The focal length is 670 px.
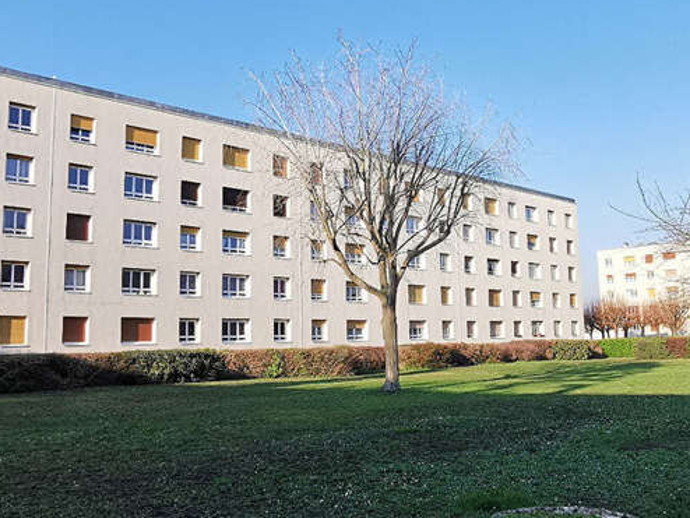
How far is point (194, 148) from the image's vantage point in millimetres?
37399

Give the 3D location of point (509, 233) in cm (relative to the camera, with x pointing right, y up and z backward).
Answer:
(1391, 221, -5681)

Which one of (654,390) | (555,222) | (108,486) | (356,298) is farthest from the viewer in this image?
(555,222)

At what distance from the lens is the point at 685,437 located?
1041 centimetres

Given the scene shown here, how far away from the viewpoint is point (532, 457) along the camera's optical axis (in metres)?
9.16

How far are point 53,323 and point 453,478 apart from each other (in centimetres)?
2682

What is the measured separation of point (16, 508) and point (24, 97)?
28.9 m

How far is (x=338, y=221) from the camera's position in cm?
2658

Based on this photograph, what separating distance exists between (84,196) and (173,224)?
478cm

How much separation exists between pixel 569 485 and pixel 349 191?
57.4 feet

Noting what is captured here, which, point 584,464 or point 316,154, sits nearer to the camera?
point 584,464

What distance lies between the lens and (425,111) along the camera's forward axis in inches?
846

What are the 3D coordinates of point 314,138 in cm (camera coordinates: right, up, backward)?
(-97, 398, -2204)

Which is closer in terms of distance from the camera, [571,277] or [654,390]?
[654,390]

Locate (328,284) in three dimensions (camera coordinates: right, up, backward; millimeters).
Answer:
(-967, -1490, -41734)

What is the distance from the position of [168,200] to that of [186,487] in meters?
29.4

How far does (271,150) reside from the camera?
1532 inches

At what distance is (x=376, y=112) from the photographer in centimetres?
2129

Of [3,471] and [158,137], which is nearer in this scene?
[3,471]

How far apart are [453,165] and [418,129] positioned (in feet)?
6.90

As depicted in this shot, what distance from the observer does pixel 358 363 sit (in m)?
35.0

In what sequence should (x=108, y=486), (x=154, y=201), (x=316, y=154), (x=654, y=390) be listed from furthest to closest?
(x=154, y=201) > (x=316, y=154) > (x=654, y=390) > (x=108, y=486)

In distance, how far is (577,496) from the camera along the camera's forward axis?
22.3 feet
